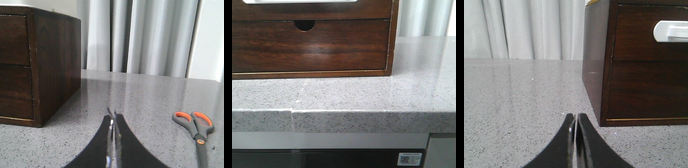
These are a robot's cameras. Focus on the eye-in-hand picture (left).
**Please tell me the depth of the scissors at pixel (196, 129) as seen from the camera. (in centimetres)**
roughly 33.4 centimeters

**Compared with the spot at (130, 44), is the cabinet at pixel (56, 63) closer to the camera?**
yes

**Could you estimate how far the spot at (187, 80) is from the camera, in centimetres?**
roughly 69.6 centimeters

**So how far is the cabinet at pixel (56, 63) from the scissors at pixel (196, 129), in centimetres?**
roughly 30.7 centimeters

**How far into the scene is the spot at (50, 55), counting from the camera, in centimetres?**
roughly 32.4 centimeters

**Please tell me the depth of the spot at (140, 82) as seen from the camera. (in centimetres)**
roughly 63.9 centimeters

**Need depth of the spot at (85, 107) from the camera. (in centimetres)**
roughly 40.6 centimeters

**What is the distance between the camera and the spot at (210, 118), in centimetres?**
roughly 39.5 centimeters

